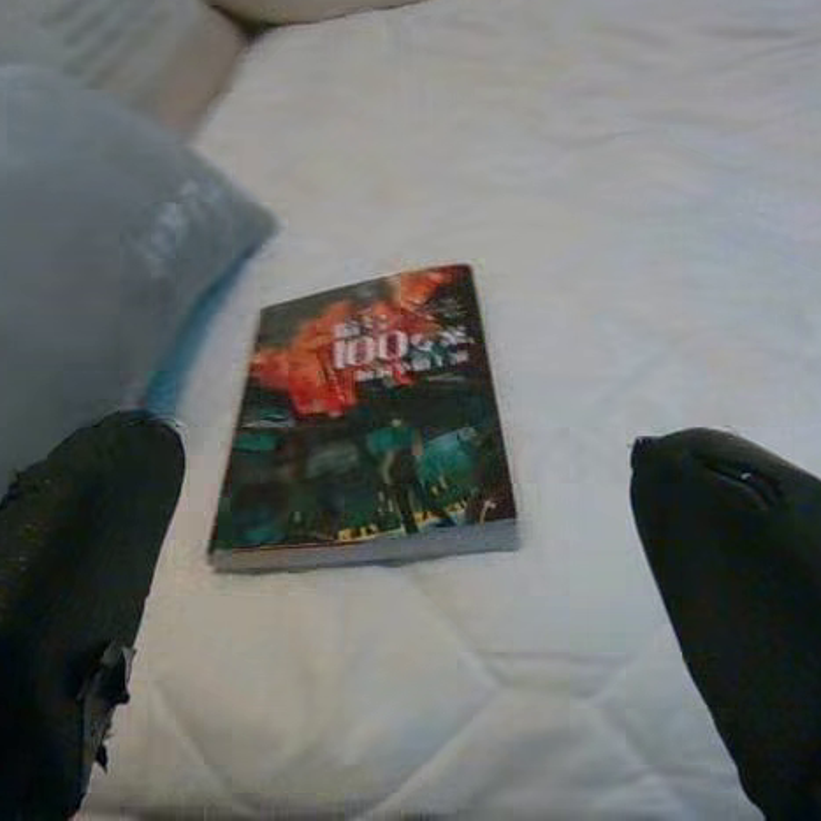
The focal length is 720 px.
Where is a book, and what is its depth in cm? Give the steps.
Location: (370, 459)
Opposite edges: (235, 434), (497, 405)
Size in the image = sqrt((497 - 235)^2 + (434 - 405)^2) = 264 px
Actual size ≈ 14.6 cm
Distance from the camera = focal length * actual size / size in the image = 720 * 14.6 / 264 = 39.8 cm
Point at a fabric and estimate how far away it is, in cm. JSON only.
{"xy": [2, 245], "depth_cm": 36.1}
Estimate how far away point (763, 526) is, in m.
0.074
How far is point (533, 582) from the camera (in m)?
0.316
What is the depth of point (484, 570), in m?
0.324
